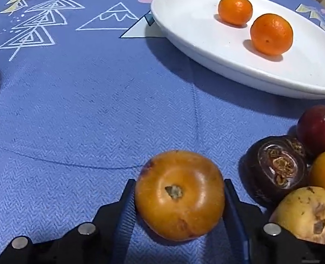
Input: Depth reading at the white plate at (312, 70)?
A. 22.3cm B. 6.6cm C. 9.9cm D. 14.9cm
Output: A. 22.3cm
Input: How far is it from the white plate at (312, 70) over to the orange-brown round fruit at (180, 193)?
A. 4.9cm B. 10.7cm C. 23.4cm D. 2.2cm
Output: C. 23.4cm
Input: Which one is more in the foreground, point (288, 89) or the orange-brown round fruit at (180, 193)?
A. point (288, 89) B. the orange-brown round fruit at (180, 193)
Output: B. the orange-brown round fruit at (180, 193)
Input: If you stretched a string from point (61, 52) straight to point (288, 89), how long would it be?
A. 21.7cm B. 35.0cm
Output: A. 21.7cm
